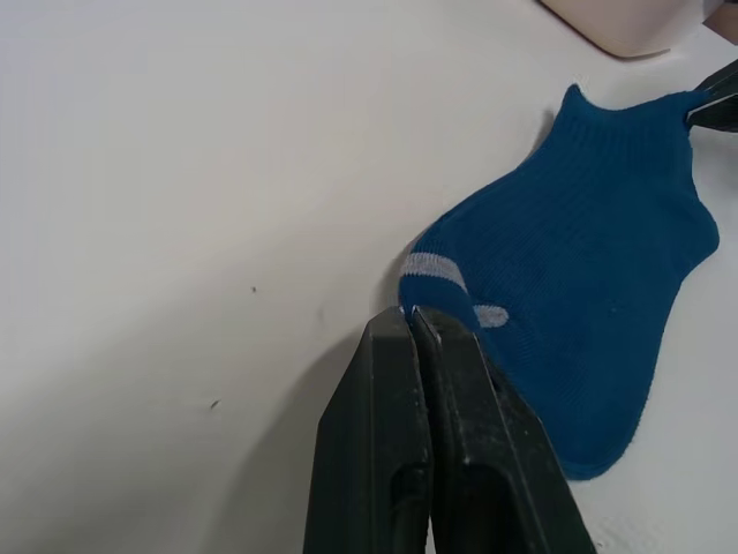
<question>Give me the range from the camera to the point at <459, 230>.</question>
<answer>Depth: 13.6cm.</answer>
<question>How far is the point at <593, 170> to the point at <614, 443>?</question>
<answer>Just about 11.5cm.</answer>
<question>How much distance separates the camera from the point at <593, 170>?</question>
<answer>Close to 18.7cm.</answer>
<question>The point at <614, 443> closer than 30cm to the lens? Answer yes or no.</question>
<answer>Yes</answer>
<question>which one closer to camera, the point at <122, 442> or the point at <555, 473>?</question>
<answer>The point at <555, 473> is the nearer one.</answer>
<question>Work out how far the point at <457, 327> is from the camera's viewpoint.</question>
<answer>Roughly 7.8cm.</answer>
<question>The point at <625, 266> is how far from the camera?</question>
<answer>Depth: 15.9cm.</answer>
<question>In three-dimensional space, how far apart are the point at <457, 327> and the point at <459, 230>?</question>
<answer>About 6.3cm apart.</answer>
